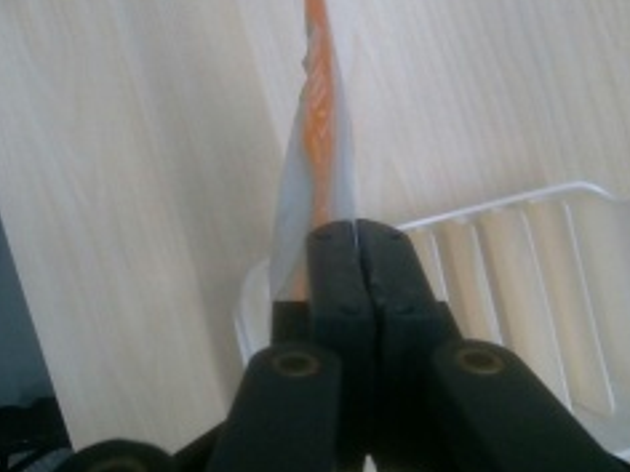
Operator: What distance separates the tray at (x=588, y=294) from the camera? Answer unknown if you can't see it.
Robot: In this image, the depth of the tray at (x=588, y=294) is roughly 342 millimeters.
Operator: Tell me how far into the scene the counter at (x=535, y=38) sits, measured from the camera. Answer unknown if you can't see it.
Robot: Measured from the camera, the counter at (x=535, y=38) is 385 millimeters away.
